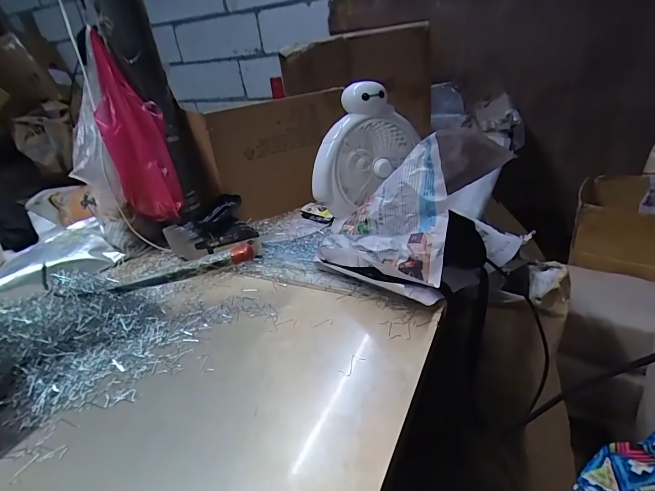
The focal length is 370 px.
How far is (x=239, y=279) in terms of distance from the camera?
666 mm

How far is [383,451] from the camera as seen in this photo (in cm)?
36.5

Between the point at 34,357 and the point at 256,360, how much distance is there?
29.7 cm

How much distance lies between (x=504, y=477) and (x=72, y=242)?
108.5 cm

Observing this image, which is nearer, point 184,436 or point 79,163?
point 184,436

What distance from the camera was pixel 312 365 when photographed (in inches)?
18.87

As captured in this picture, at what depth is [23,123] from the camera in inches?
82.60

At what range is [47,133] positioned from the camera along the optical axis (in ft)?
7.066

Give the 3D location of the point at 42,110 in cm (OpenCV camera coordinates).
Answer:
(-162.5, -77.2, 213.8)

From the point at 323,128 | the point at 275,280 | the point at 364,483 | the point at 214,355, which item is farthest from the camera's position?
the point at 323,128

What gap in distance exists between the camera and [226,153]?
2.732 feet

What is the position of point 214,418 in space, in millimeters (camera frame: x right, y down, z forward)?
(-128, 196, 425)

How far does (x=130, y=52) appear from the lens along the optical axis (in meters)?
0.679

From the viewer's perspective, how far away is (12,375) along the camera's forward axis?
487 millimetres

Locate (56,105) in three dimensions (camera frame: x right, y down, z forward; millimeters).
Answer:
(-1582, -817, 2184)

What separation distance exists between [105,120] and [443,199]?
0.596 m

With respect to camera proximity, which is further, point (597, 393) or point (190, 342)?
point (597, 393)

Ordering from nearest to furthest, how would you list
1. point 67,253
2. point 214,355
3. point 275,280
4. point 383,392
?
1. point 383,392
2. point 214,355
3. point 275,280
4. point 67,253

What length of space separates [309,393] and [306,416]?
3.2 centimetres

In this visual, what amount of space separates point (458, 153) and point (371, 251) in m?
0.202

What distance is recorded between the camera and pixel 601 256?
43.02 inches

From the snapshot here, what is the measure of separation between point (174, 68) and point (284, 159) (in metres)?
1.656

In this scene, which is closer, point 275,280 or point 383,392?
point 383,392
